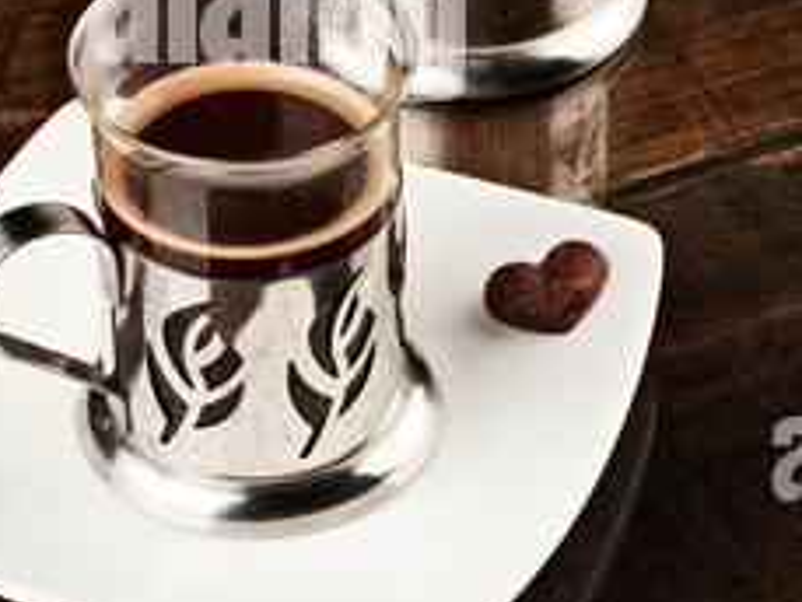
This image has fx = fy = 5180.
Q1. The white square plate @ (253, 596) is how far from the heart-shaped chocolate @ (548, 288)?
A1. Just about 9.5 centimeters.

Q2. Is the separation between the heart-shaped chocolate and the camera under 220 centimeters?
A2. yes

Q3. How much distance separates the camera from the white square plate?
A3. Its depth is about 97.0 centimeters.

Q4. Depth to the glass cup, please.
A4. Roughly 96.2 centimeters.

Q5. Please tell me the depth of the surface at (162, 565) as seen from the camera.
A5. Somewhere near 97.7 centimeters.

Q6. The glass cup @ (239, 239) from the surface at (43, 495), distance?
A6. About 7.0 centimeters, straight-line.

Q7. What is the true 3D distance from the surface at (716, 474) to the surface at (162, 565)?
A7. Roughly 11.2 centimeters in a straight line.

